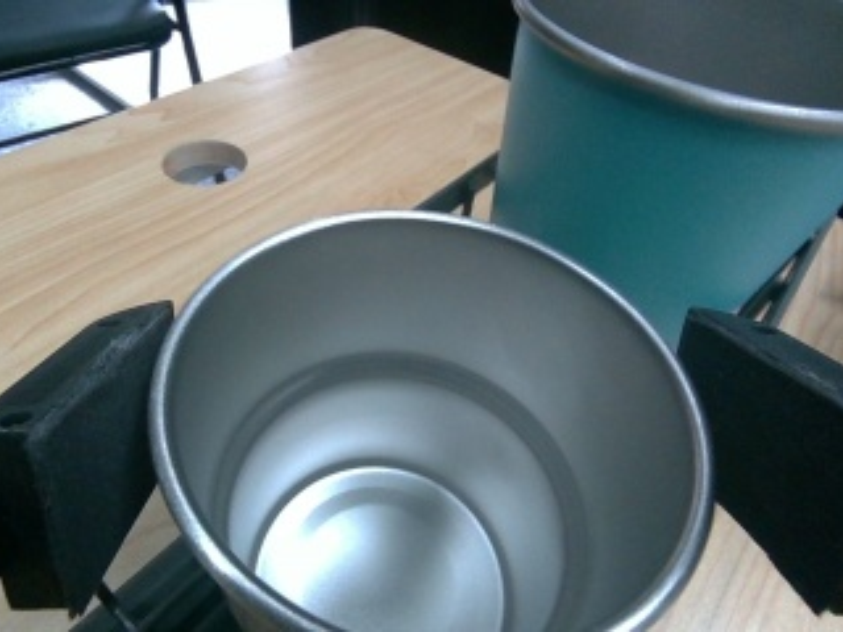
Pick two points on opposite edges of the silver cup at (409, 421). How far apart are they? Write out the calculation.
True size ≈ 7.0 cm
Opposite edges: (151, 421), (704, 421)
Size in pixels = 704 - 151 = 553 px
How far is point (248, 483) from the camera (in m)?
0.105
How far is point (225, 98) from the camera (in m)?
0.401
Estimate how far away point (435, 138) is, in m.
0.387
